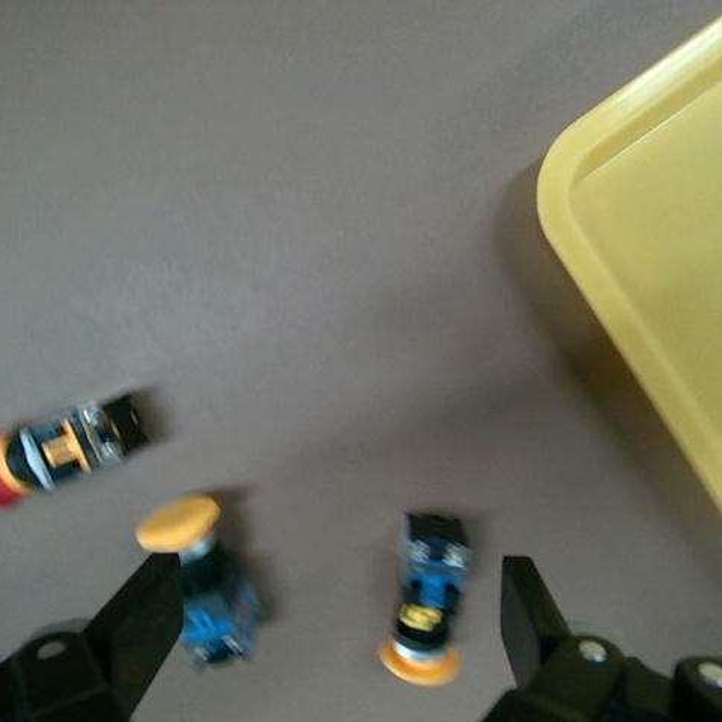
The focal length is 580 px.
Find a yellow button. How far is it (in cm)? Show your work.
Position in the image: (169, 530)
Endpoints: (141, 544), (217, 505)
Apparent span = √((217 - 141)² + (544 - 505)²) = 85 px
True span ≈ 3.9 cm
Depth = focal length · true span / apparent span = 580 · 3.9 / 85 = 26.6 cm
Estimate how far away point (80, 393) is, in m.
0.30
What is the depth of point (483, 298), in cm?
29.0
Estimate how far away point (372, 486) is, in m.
0.31
